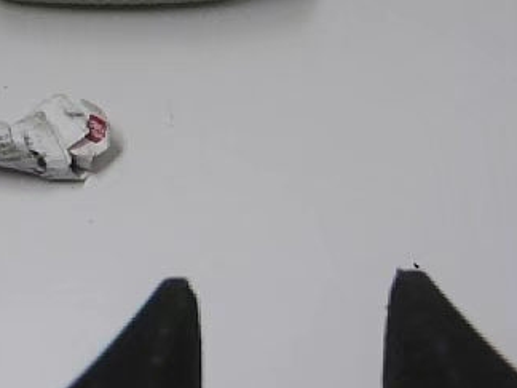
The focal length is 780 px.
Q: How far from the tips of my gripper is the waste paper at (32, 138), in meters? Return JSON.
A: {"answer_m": 0.319}
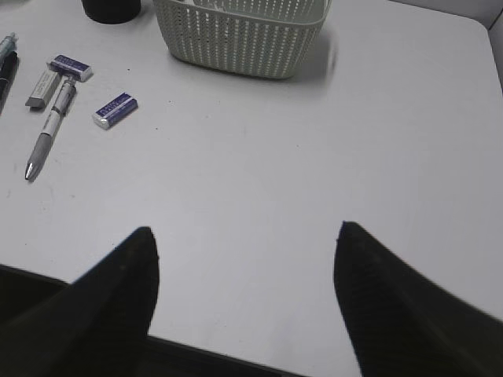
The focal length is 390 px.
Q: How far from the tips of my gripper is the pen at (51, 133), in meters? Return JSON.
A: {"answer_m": 0.362}
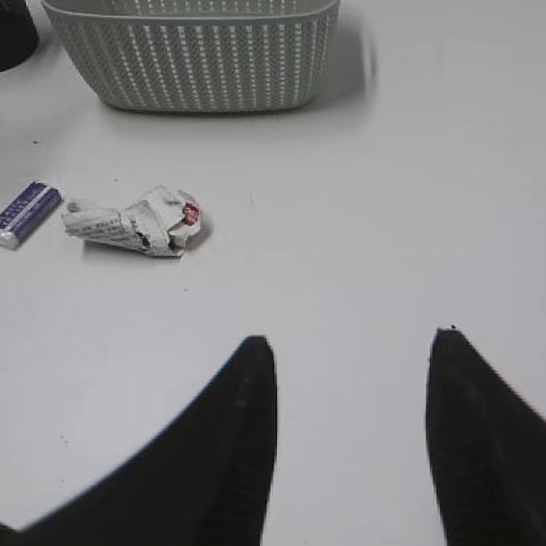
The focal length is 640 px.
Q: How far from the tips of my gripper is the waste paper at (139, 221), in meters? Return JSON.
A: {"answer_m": 0.318}
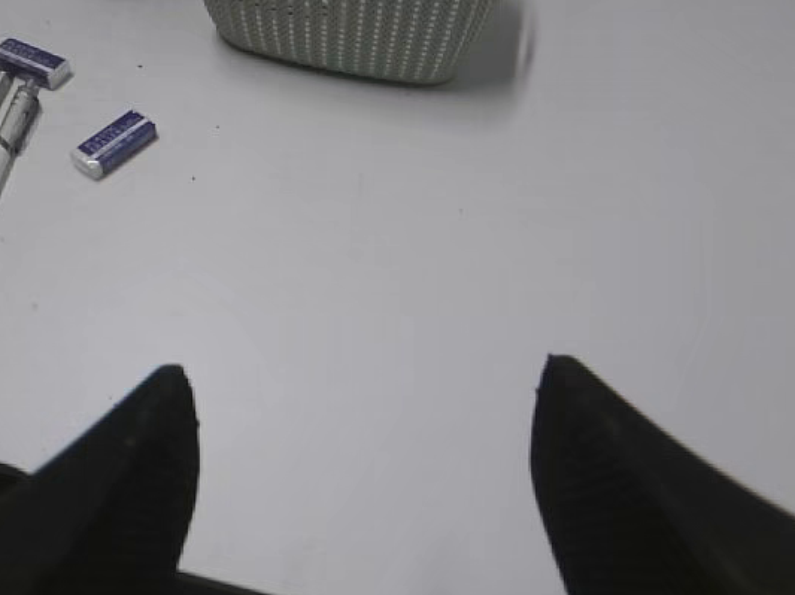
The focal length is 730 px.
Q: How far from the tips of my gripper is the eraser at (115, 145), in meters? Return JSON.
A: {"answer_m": 0.354}
